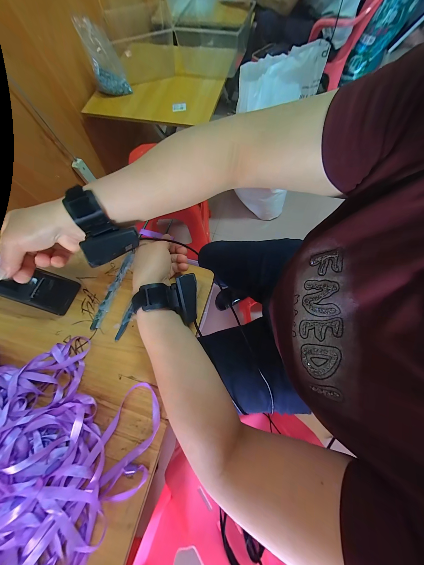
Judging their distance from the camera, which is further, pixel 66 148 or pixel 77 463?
pixel 66 148

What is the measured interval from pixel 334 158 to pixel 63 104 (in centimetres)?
123.7

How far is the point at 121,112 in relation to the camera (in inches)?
37.99

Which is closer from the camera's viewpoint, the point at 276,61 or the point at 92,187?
the point at 92,187

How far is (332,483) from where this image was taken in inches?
6.70

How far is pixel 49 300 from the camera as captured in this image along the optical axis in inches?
11.58

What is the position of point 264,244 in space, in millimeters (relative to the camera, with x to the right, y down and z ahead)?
(163, -117, 593)

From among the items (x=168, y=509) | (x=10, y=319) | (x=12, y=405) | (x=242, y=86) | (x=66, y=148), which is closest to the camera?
(x=12, y=405)

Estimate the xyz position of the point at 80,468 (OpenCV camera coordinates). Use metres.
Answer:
(-0.163, 0.231, 0.238)

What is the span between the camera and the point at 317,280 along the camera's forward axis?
9.37 inches

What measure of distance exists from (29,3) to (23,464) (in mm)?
1360

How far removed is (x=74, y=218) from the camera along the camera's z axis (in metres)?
0.228

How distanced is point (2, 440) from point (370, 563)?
1.234 feet

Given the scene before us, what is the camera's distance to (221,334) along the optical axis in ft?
1.562

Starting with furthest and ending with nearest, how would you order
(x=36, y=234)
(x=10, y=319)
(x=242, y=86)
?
(x=242, y=86) > (x=10, y=319) > (x=36, y=234)

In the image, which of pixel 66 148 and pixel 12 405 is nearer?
pixel 12 405

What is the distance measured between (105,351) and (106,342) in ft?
0.042

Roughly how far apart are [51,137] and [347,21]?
1653 mm

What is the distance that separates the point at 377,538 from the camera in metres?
0.142

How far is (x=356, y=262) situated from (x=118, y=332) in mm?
336

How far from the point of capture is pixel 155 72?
964mm

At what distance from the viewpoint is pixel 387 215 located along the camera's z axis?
6.50 inches

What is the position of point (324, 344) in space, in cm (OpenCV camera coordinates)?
(13.5, 7.4, 23.0)
